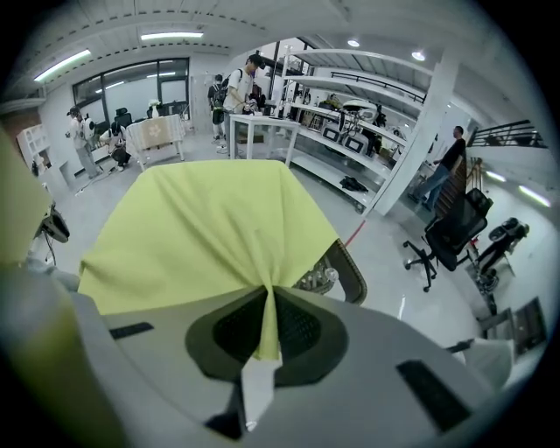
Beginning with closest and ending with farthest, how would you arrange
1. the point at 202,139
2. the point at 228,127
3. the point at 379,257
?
1. the point at 379,257
2. the point at 228,127
3. the point at 202,139

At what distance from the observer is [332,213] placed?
1.48 m

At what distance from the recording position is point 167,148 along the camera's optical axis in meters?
2.31

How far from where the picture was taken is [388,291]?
874mm

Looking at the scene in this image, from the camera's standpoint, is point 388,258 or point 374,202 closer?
point 388,258

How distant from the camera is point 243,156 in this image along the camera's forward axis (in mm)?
2299

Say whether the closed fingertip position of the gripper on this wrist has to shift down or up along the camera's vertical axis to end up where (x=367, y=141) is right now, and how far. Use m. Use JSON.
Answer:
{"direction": "up", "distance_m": 1.088}

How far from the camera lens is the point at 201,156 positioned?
2.10 m

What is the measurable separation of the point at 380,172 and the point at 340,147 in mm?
588

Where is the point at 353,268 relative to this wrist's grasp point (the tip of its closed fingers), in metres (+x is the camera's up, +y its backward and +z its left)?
(-0.042, -0.147, -0.185)

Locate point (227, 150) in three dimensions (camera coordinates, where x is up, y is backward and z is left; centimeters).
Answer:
(128.3, -203.7, 76.2)

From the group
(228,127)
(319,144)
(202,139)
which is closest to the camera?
(228,127)

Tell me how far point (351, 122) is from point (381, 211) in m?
1.33

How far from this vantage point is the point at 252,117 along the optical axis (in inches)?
50.82

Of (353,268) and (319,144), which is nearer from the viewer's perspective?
(353,268)

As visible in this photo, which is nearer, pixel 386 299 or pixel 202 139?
pixel 386 299

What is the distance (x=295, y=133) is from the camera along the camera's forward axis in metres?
1.67

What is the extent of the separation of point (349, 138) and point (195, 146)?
296.4 cm

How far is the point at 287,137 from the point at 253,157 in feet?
3.00

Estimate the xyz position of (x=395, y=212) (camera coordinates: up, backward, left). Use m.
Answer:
(0.216, -1.822, -2.155)

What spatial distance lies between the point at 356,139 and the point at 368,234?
3.912 feet

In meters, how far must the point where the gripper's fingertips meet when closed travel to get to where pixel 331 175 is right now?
2.12

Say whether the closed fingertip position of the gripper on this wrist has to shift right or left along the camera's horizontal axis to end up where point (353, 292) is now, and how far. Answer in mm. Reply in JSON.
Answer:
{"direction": "right", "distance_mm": 178}

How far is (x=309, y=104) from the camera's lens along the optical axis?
1753 millimetres

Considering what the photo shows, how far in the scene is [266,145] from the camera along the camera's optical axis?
2.97 metres

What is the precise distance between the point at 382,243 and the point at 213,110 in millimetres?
3017

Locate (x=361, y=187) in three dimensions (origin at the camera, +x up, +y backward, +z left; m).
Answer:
(0.513, -1.597, -1.245)
